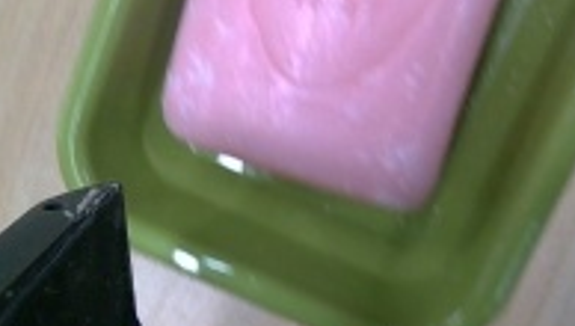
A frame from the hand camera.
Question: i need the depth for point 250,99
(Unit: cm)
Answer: Its depth is about 11.2 cm.

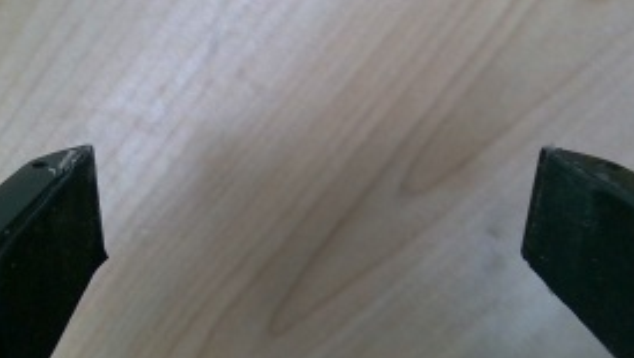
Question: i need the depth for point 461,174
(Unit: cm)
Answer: Its depth is about 12.4 cm.

